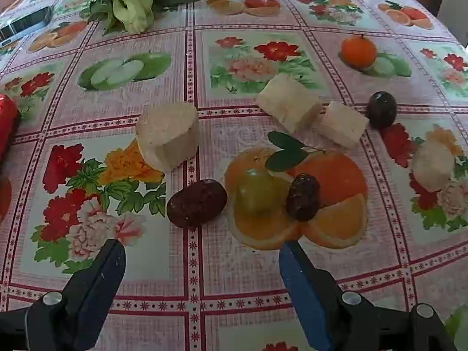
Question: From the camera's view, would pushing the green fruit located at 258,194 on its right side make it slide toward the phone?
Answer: yes

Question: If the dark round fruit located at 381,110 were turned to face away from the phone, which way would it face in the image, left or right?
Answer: right

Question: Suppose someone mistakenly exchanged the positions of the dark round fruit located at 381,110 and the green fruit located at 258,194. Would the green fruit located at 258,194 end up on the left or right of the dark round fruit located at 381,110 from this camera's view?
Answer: right

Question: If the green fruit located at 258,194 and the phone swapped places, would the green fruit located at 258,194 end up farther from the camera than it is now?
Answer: yes

